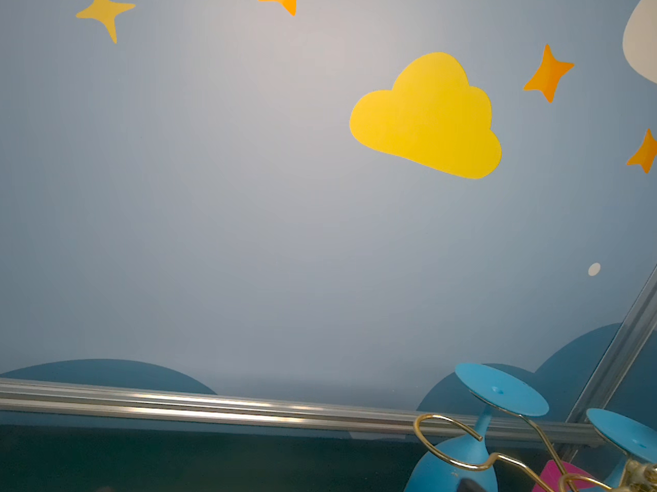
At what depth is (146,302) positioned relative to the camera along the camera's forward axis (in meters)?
0.465

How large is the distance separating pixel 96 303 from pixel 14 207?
0.145 meters

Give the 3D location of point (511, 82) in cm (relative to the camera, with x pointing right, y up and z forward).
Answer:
(25.1, 20.8, 57.0)

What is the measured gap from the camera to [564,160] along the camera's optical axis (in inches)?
25.14

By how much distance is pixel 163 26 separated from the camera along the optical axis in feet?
1.343

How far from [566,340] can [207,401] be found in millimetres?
725

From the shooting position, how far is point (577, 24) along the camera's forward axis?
1.909 feet

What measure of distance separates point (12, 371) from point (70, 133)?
32.5 cm

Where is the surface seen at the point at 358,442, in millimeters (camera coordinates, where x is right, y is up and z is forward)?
(56, -353, 631)

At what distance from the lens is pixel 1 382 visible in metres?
0.397

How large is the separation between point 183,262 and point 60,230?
0.508 ft

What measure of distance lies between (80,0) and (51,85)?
8.9cm

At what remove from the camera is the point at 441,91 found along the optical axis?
1.764 ft

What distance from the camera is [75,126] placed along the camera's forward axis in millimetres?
397

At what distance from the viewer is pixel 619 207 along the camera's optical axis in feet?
2.313

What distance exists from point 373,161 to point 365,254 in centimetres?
12.8

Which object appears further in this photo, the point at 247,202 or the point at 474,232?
the point at 474,232

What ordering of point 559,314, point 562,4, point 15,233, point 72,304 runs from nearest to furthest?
1. point 15,233
2. point 72,304
3. point 562,4
4. point 559,314

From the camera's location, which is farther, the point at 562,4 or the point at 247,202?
the point at 562,4

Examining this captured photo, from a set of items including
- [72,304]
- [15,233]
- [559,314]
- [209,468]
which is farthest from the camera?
[559,314]

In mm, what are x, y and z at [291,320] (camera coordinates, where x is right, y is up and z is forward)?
(-62, -117, 548)

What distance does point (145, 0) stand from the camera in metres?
0.400

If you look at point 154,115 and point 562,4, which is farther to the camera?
point 562,4
